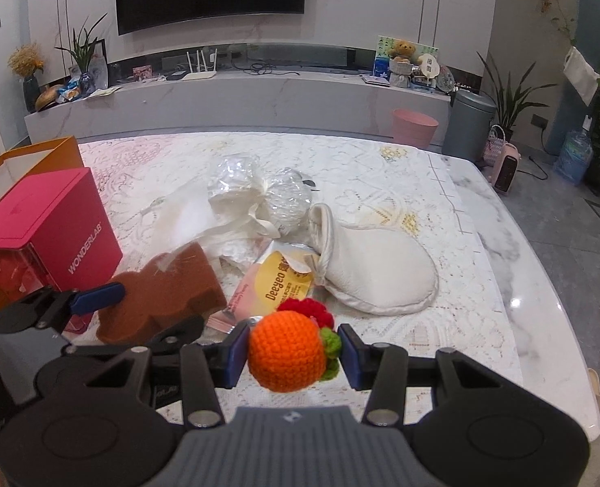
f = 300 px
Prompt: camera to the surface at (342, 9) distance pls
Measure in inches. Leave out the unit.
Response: 54.0

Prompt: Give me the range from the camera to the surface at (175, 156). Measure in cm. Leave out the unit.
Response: 49.8

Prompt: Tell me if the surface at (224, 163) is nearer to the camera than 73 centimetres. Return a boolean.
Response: True

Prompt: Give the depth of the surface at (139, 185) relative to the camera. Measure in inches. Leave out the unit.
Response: 16.8

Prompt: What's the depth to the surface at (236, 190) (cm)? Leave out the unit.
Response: 29.8

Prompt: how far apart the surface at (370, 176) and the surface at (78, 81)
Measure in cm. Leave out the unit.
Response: 228.4

